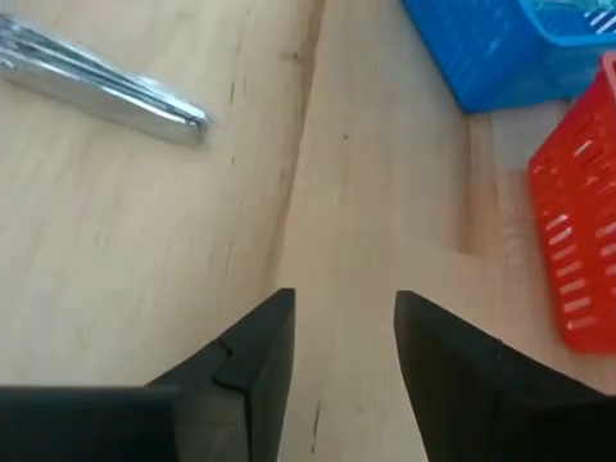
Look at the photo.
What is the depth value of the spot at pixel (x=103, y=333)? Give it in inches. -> 5.0 inches.
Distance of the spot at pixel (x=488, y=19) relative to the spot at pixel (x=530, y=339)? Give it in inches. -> 5.1 inches.
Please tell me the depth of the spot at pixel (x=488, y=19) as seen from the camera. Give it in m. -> 0.166 metres.
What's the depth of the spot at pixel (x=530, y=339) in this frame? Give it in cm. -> 16.3 centimetres.
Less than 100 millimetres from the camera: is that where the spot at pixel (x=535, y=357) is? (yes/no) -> No.
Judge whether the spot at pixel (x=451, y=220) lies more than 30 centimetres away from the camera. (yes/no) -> No.
